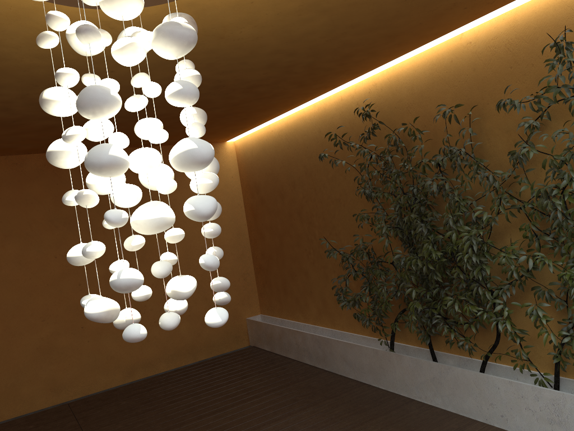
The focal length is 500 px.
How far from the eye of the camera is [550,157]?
3.37 meters

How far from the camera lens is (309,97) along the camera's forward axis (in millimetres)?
5232

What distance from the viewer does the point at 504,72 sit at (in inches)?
141

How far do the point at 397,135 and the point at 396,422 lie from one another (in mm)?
2383

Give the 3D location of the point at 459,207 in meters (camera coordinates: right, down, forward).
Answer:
(1.32, -0.06, 3.81)

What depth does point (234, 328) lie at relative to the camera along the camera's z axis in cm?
716

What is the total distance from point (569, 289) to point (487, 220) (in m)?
0.69

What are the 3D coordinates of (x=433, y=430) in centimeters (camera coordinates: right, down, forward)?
(113, 166, 383)

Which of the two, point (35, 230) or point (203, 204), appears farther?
point (35, 230)

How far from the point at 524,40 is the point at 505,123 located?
57 centimetres

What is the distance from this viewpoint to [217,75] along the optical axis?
12.9ft

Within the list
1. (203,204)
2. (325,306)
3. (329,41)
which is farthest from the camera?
(325,306)

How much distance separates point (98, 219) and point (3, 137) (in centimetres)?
169

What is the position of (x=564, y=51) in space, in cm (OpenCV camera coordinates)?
(179, -105, 320)

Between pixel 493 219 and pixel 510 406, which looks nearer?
pixel 493 219

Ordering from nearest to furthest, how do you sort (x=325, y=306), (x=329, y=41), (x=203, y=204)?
(x=203, y=204) → (x=329, y=41) → (x=325, y=306)

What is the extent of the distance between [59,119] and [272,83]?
1.99 m

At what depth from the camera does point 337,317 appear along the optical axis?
5731mm

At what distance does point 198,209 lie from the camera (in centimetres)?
166

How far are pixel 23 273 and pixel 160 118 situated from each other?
100 inches

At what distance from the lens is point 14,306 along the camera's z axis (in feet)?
18.9

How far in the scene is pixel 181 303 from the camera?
2159 mm

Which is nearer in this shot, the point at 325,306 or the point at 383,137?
the point at 383,137
